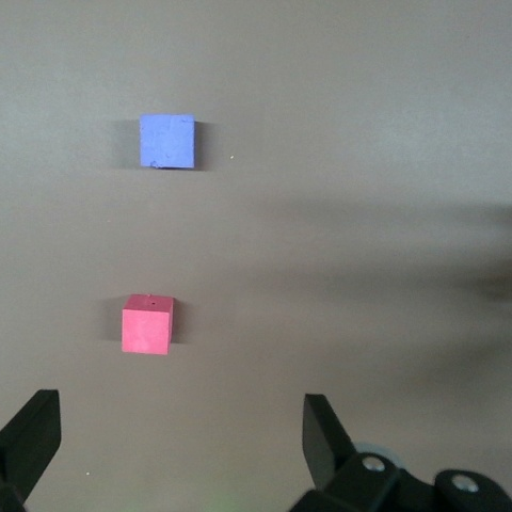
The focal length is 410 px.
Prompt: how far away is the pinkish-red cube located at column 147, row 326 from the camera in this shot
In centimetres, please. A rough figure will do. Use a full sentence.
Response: The distance between the lens and the pinkish-red cube located at column 147, row 326 is 53cm.

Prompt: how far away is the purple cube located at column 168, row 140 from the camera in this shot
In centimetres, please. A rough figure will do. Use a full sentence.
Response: The distance between the lens and the purple cube located at column 168, row 140 is 48cm.

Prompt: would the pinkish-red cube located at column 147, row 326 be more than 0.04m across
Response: Yes

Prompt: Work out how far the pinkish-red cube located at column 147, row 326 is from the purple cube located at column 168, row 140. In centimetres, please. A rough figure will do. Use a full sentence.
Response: Measured in 3D, the distance from the pinkish-red cube located at column 147, row 326 to the purple cube located at column 168, row 140 is 23cm.

